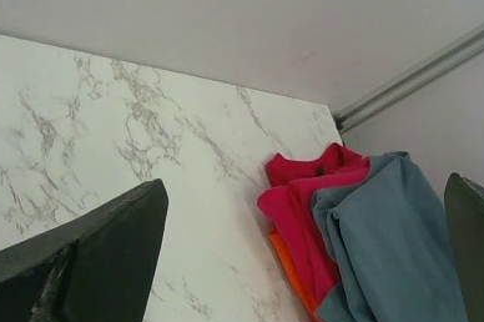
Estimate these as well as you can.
Are my finger tips less than 22 centimetres off from the blue-grey cloth located at <397, 308>?
Answer: nope
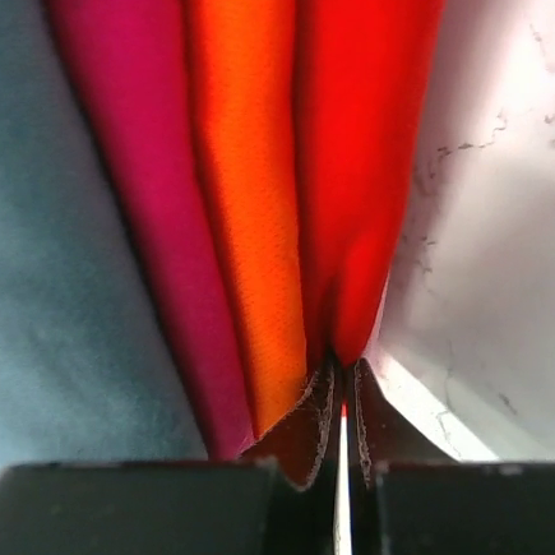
Are my finger tips less than 20 centimetres off from the cloth located at <63, 373>?
Answer: yep
